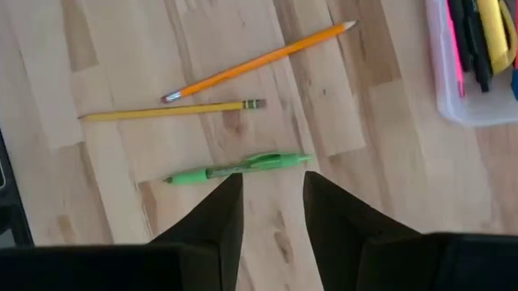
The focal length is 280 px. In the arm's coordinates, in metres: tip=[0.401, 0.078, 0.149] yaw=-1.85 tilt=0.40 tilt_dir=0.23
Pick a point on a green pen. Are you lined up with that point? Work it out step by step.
Green pen: at (268, 161)
Where the gripper would land: (290, 153)
Offset right in the picture ≈ -0.020 m
Offset up in the picture ≈ -0.007 m
Picture right, in the arm's axes = (cos(yaw), sin(yaw)) = (cos(-1.85), sin(-1.85)) = (-0.276, -0.961)
Picture up, in the arm's axes = (-sin(yaw), cos(yaw)) = (0.961, -0.276)
Move = offset right · picture right + offset up · picture up = -0.020 · (-0.276, -0.961) + (-0.007) · (0.961, -0.276) = (-0.001, 0.021) m
Goal = tip + move = (0.401, 0.078) + (-0.001, 0.021) = (0.400, 0.099) m
Distance to move = √((-0.001)² + 0.021²) = 0.021 m
Lined up (within 0.02 m)? 0.021 ≥ 0.02, so no
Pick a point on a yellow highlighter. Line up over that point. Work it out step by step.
Yellow highlighter: at (501, 53)
Where the gripper would land: (290, 153)
Offset right in the picture ≈ 0.158 m
Offset up in the picture ≈ 0.079 m
Picture right, in the arm's axes = (cos(yaw), sin(yaw)) = (cos(-1.85), sin(-1.85)) = (-0.276, -0.961)
Picture up, in the arm's axes = (-sin(yaw), cos(yaw)) = (0.961, -0.276)
Move = offset right · picture right + offset up · picture up = 0.158 · (-0.276, -0.961) + 0.079 · (0.961, -0.276) = (0.032, -0.174) m
Goal = tip + move = (0.401, 0.078) + (0.032, -0.174) = (0.433, -0.096) m
Distance to move = √(0.032² + (-0.174)²) = 0.177 m
Lined up to begin with (within 0.02 m)? 0.177 ≥ 0.02, so no
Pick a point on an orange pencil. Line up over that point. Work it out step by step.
Orange pencil: at (337, 29)
Where the gripper would land: (290, 153)
Offset right in the picture ≈ 0.040 m
Offset up in the picture ≈ 0.107 m
Picture right, in the arm's axes = (cos(yaw), sin(yaw)) = (cos(-1.85), sin(-1.85)) = (-0.276, -0.961)
Picture up, in the arm's axes = (-sin(yaw), cos(yaw)) = (0.961, -0.276)
Move = offset right · picture right + offset up · picture up = 0.040 · (-0.276, -0.961) + 0.107 · (0.961, -0.276) = (0.092, -0.068) m
Goal = tip + move = (0.401, 0.078) + (0.092, -0.068) = (0.493, 0.010) m
Distance to move = √(0.092² + (-0.068)²) = 0.114 m
Lined up to begin with (within 0.02 m)? 0.114 ≥ 0.02, so no
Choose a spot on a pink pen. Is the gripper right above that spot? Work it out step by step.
Pink pen: at (449, 20)
Where the gripper would land: (290, 153)
Offset right in the picture ≈ 0.126 m
Offset up in the picture ≈ 0.109 m
Picture right, in the arm's axes = (cos(yaw), sin(yaw)) = (cos(-1.85), sin(-1.85)) = (-0.276, -0.961)
Picture up, in the arm's axes = (-sin(yaw), cos(yaw)) = (0.961, -0.276)
Move = offset right · picture right + offset up · picture up = 0.126 · (-0.276, -0.961) + 0.109 · (0.961, -0.276) = (0.070, -0.151) m
Goal = tip + move = (0.401, 0.078) + (0.070, -0.151) = (0.471, -0.073) m
Distance to move = √(0.070² + (-0.151)²) = 0.166 m
Lined up (within 0.02 m)? 0.166 ≥ 0.02, so no
